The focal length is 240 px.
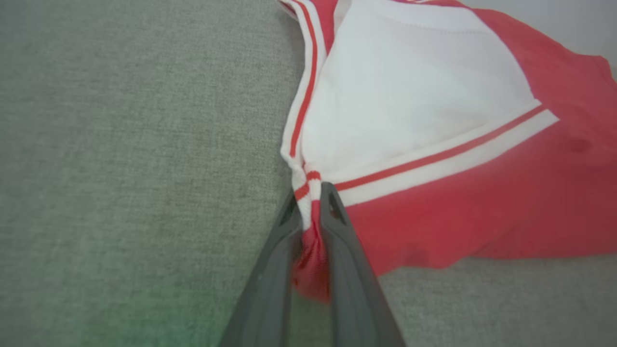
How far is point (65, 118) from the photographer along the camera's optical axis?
99 millimetres

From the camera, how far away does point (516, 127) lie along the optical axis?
147 mm

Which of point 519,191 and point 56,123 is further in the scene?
point 519,191

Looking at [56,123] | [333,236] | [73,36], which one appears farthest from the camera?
[73,36]

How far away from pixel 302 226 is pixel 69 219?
0.291ft

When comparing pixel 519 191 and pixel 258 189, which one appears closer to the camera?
pixel 258 189

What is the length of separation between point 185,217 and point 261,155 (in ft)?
0.138

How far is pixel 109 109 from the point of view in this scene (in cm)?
10.4

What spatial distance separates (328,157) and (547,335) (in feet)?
0.457

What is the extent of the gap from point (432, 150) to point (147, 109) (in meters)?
0.147

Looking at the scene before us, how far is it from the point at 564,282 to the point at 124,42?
27.5cm

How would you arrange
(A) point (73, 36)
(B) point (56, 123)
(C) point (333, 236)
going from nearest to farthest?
(C) point (333, 236) → (B) point (56, 123) → (A) point (73, 36)

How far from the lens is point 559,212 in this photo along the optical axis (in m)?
0.130

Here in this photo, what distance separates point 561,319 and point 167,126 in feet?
0.715

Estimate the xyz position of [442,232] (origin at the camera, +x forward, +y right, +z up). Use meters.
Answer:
(0.111, 0.064, -0.023)

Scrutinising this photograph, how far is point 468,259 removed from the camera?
0.114m

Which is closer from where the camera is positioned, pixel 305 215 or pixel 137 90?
pixel 305 215

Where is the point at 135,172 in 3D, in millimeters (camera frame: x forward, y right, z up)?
(96, -72, 5)

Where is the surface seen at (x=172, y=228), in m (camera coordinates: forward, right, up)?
(0.091, -0.054, -0.017)

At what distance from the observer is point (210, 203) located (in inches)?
3.84

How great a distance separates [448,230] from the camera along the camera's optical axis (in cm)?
11.2

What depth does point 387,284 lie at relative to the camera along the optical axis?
100 millimetres

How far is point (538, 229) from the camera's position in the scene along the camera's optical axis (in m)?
0.124
